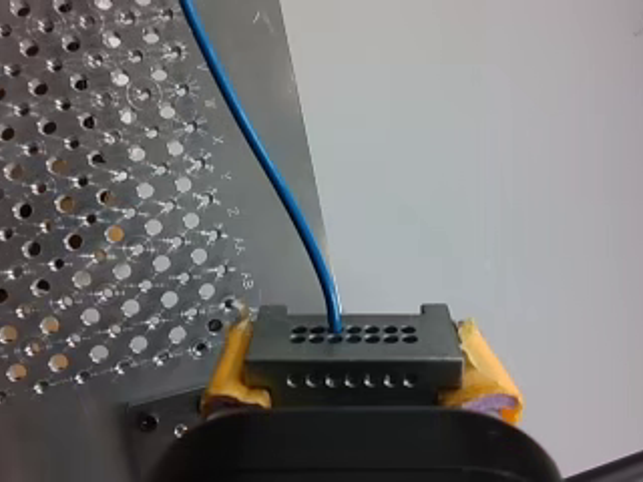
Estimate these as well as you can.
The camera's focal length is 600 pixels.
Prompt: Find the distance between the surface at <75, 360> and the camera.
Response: 12.5 inches

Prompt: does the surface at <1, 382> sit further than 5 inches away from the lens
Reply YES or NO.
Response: YES

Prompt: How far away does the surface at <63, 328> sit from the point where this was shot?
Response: 12.4 inches

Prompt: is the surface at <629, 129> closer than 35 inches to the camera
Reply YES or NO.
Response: YES

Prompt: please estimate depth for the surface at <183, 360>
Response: 12.9 inches

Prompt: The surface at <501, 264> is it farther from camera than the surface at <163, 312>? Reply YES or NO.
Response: YES

